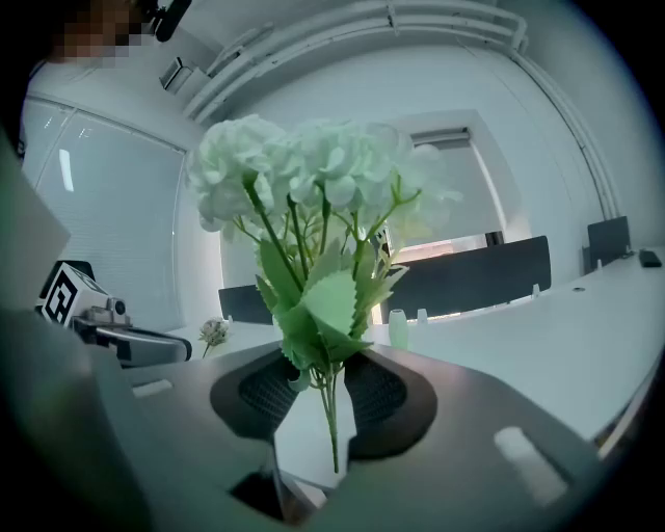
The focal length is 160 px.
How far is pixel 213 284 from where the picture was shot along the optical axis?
3.836ft

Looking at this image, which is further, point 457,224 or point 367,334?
point 457,224

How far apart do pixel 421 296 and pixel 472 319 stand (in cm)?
21.2

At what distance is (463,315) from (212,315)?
1667 mm

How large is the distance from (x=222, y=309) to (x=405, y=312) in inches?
46.53

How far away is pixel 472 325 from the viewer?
1.313ft

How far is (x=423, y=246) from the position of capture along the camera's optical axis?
2.604 feet

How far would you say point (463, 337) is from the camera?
35.8cm

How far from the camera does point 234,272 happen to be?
1169 mm

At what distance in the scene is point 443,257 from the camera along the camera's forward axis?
0.52 meters

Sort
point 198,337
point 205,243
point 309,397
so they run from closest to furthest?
point 309,397, point 198,337, point 205,243

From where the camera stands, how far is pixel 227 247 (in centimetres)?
120.9

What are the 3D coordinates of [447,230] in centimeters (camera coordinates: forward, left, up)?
(71.3, -60.8, 17.7)

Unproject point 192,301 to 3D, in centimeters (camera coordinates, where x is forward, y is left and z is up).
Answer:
(98.9, 111.1, -30.5)

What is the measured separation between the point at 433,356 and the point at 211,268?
1577mm

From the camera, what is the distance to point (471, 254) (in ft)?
1.55

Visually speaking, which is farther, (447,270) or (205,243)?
(205,243)

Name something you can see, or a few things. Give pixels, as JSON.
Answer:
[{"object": "pale green flowers", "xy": [313, 167]}]
